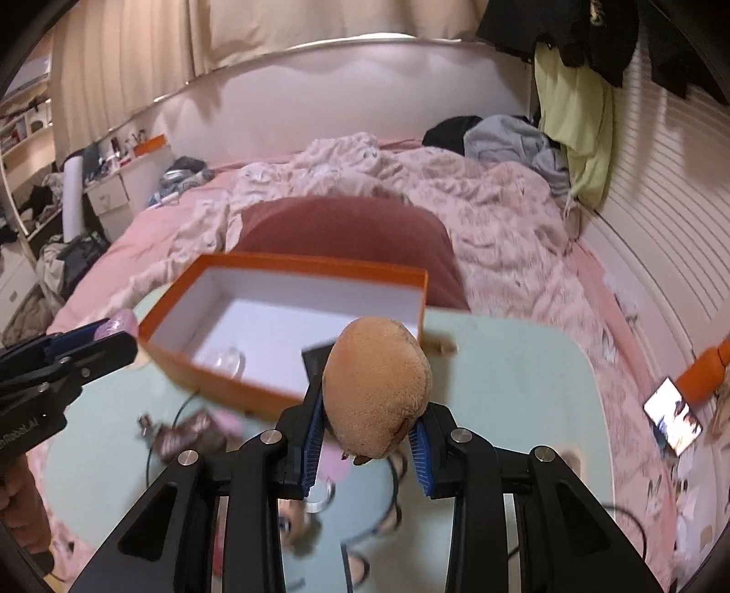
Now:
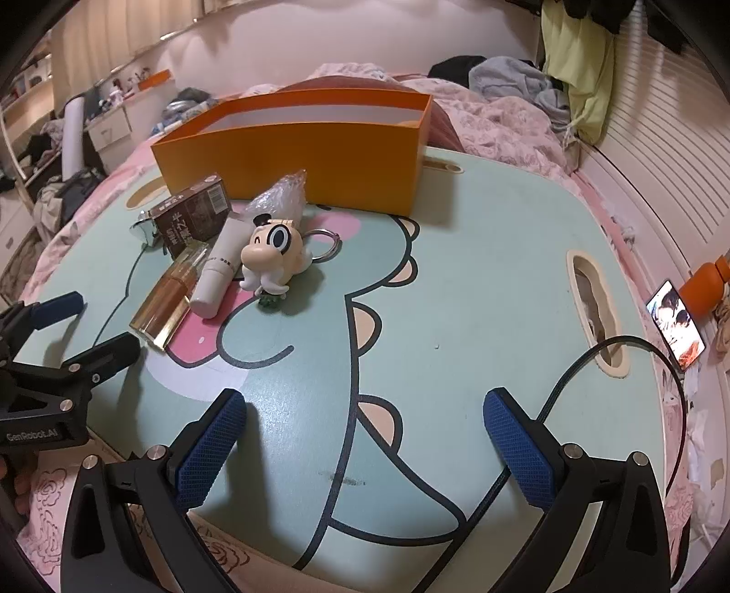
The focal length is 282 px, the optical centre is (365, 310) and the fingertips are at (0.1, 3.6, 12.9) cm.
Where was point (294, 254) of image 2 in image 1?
[295, 529]
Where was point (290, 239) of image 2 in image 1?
[290, 525]
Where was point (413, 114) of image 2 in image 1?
[410, 298]
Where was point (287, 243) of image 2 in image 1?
[288, 529]
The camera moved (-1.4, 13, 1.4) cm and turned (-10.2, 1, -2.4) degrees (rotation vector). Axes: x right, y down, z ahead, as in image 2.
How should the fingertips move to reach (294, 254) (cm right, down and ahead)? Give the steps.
Same point in image 1: (295, 529)
Lens distortion: too large to triangulate
Estimated depth: about 13.1 cm
Right of the camera = (x - centre x) * depth / focal length = (294 - 365) * 13.1 / 282 = -3.3 cm
Down from the camera = (y - centre y) * depth / focal length = (254 - 310) * 13.1 / 282 = -2.6 cm
Offset = (right, down, depth) - fingertips = (-3.3, -2.6, 13.1) - (0.1, 3.6, 12.9) = (-3.4, -6.2, 0.2) cm
Is that point where the fingertips would close? no
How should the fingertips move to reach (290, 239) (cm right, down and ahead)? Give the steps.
Same point in image 1: (290, 525)
Lens distortion: too large to triangulate
Estimated depth: about 12.8 cm
Right of the camera: about -3.6 cm
Down from the camera: about -3.4 cm
Offset = (right, down, depth) - fingertips = (-3.6, -3.4, 12.8) - (0.1, 3.6, 12.9) = (-3.7, -7.0, -0.1) cm
Is that point where the fingertips would close? no
